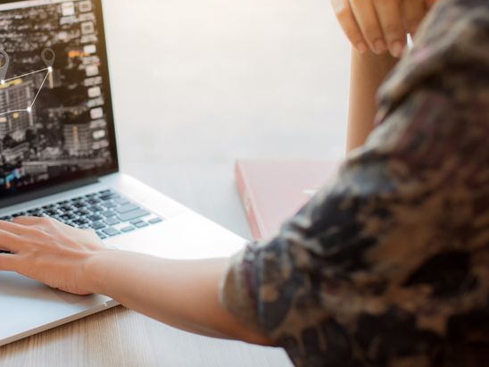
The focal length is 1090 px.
Operator: How far does the camera sit from the laptop keyboard? A rough figure will do.
Robot: Roughly 1.2 m.
Operator: From where this photo was taken, how far away is the pink notebook? A rough figure will do.
Robot: I'd say 1.3 m.
